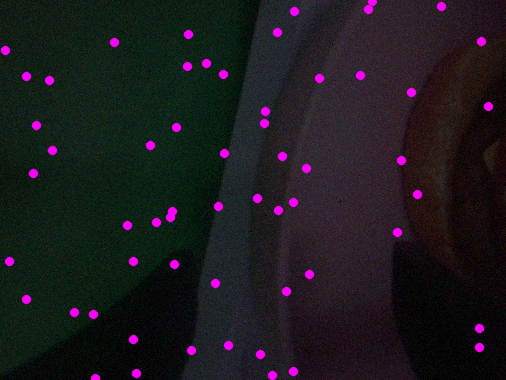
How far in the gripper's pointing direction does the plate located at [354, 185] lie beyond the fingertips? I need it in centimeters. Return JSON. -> {"answer_cm": 6.9}
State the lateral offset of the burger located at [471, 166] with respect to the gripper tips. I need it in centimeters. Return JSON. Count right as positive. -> {"right_cm": 7.4}
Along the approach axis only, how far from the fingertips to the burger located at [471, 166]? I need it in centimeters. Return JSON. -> {"answer_cm": 6.7}
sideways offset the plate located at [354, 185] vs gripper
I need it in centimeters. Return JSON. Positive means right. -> {"right_cm": 2.7}
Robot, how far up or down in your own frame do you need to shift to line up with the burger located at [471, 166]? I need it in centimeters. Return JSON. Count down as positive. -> {"down_cm": -0.4}
